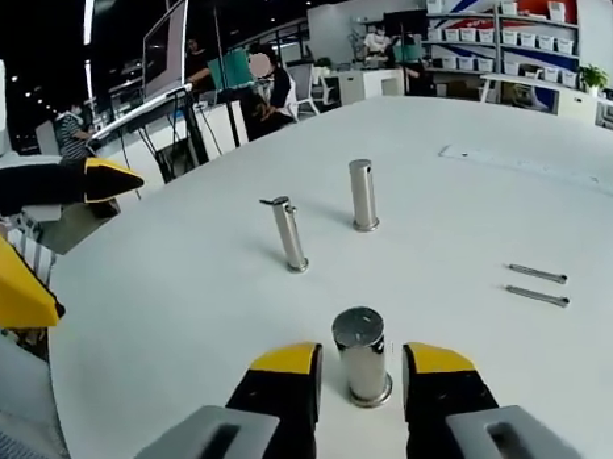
how far apart the surface at (380, 138) and the cotter pin at (276, 204)
Answer in centimetres. A rough figure will do. Format: JSON
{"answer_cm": 37}
how far apart the surface at (350, 391) and the surface at (250, 320)
Answer in centimetres. A rough figure will do. Format: JSON
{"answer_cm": 9}
how far apart the surface at (251, 414) and the surface at (576, 249)
Answer in centimetres. A rough figure will do. Format: JSON
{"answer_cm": 28}
